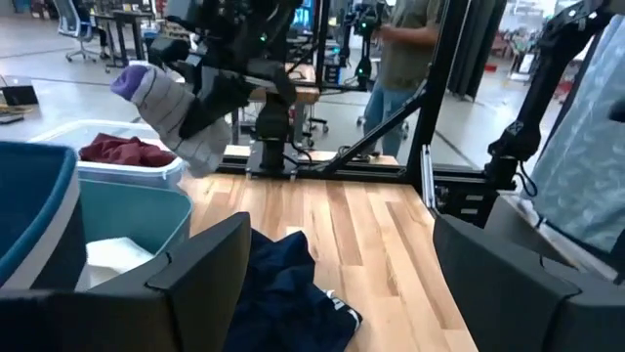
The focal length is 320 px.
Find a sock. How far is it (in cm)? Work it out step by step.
Location: (161, 99)
Edges: (157, 131), (194, 96)
Size in pixels = √((194 − 157)² + (131 − 96)²) = 51 px
Physical size ≈ 5.5 cm
Distance = focal length × physical size / size in pixels = 320 × 5.5 / 51 = 34.5 cm
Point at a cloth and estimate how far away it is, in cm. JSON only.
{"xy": [291, 318], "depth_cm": 41.3}
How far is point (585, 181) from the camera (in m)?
2.826
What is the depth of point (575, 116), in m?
2.889
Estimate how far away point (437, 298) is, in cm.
52.3
